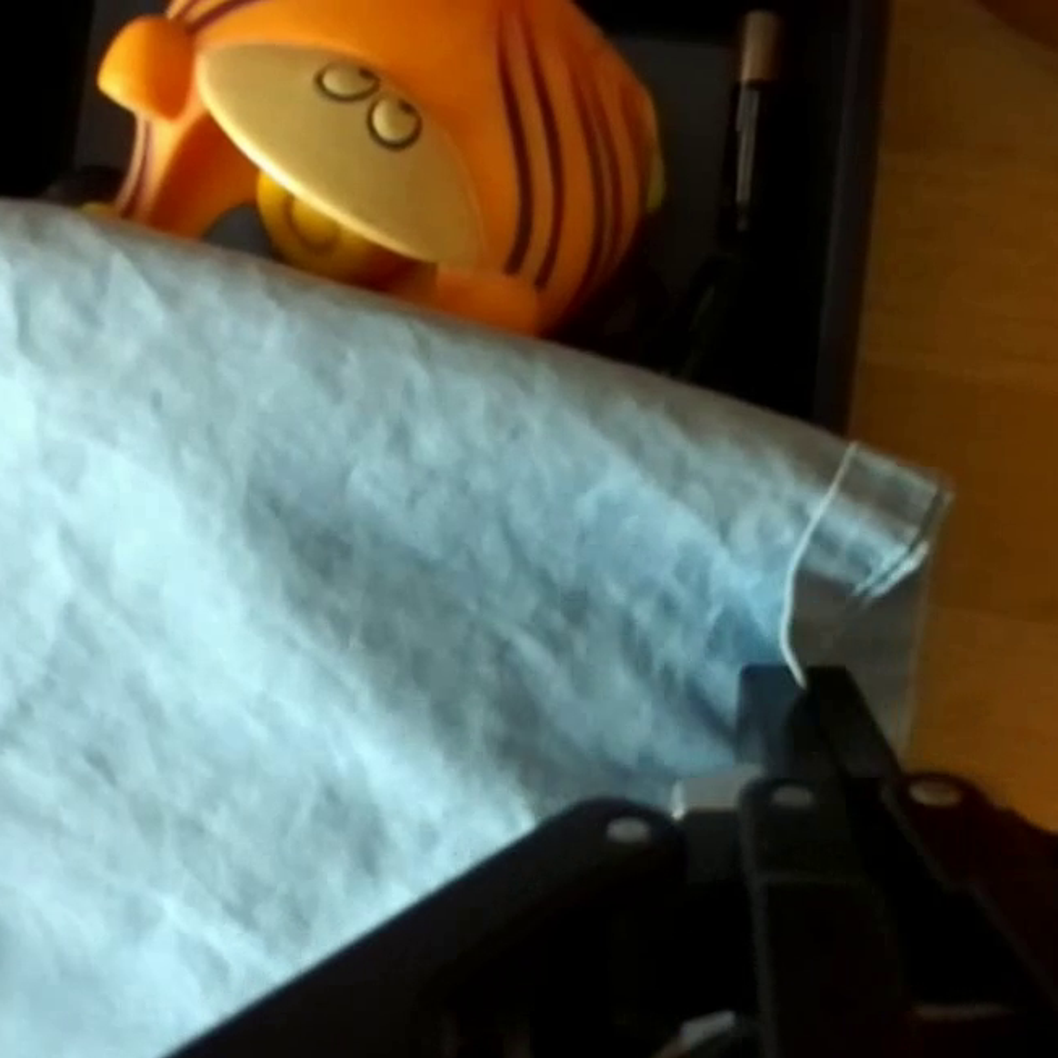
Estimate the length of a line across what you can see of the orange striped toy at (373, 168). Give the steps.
True span: about 8.0 cm
Edge pixels: (128, 168), (663, 168)
Span in the image = 663 - 128 = 535 px
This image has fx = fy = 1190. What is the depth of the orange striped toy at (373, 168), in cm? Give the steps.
Depth = focal length * true span / span in the image = 1190 * 8.0 / 535 = 17.8 cm
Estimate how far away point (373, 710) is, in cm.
16.0
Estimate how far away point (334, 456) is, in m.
0.153
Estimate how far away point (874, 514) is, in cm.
15.1
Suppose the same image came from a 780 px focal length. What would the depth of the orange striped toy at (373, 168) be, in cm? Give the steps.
Depth = focal length * true span / span in the image = 780 * 8.0 / 535 = 11.7 cm
